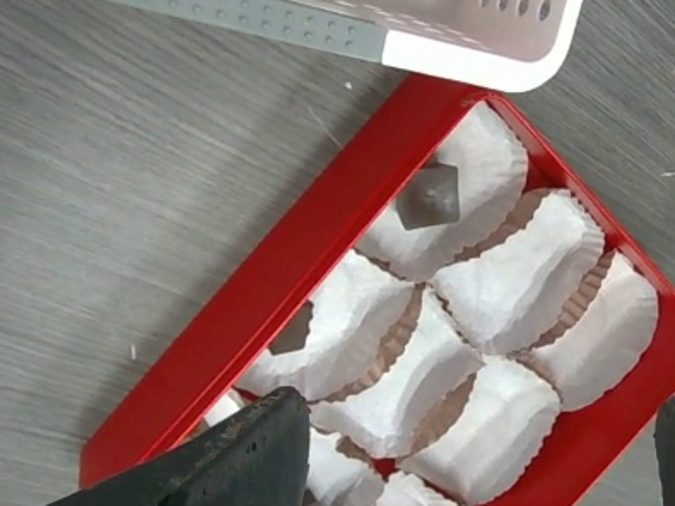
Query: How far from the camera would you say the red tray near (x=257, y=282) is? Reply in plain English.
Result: Somewhere near 31.9 centimetres.
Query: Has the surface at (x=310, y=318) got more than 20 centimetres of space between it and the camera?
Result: yes
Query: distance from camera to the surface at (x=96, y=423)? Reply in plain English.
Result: Somewhere near 35.3 centimetres.
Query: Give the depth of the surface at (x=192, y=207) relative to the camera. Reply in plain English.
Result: About 32.8 centimetres.
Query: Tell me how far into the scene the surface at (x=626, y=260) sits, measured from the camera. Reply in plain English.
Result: Close to 36.9 centimetres.
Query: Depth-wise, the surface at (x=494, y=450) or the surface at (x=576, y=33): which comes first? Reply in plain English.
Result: I'd say the surface at (x=576, y=33).
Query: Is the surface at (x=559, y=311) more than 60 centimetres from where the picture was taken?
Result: no
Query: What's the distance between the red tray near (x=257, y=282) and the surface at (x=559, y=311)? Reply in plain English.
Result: My estimate is 15.3 centimetres.
